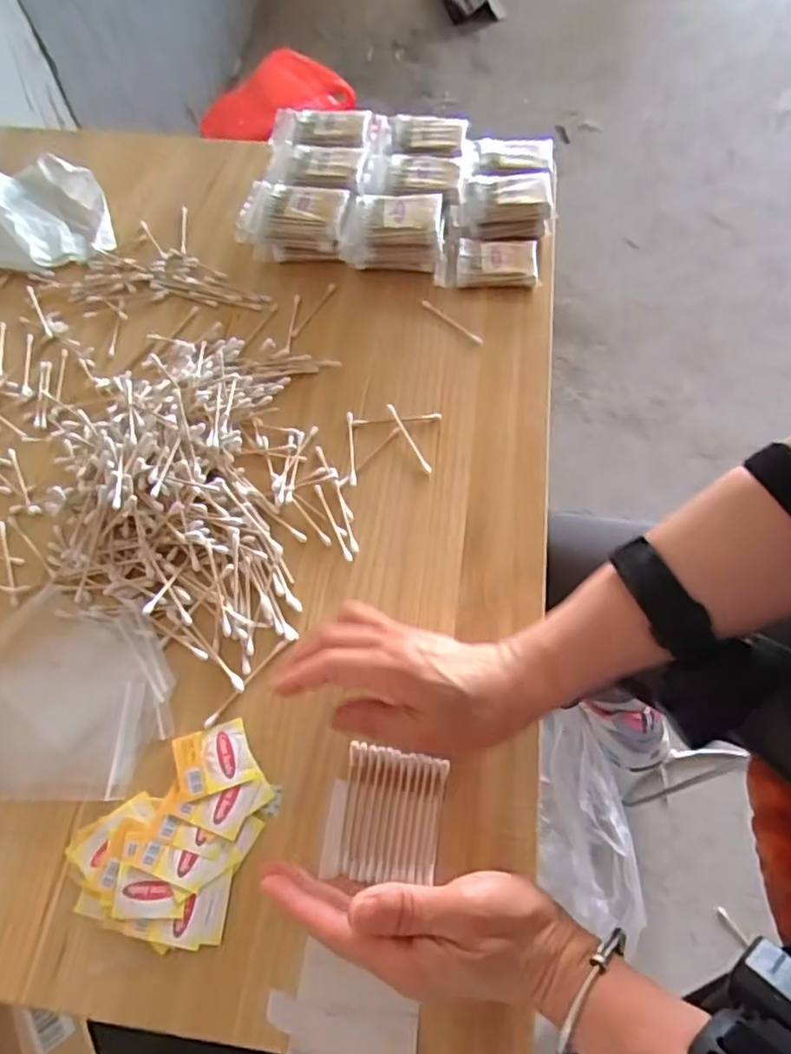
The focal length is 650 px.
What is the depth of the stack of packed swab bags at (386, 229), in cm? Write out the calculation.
Opposite edges: (342, 234), (444, 234)
Real size ~ 9.8 cm
Size in the image = 444 - 342 = 102 px
Depth = focal length * real size / size in the image = 650 * 9.8 / 102 = 62.5 cm
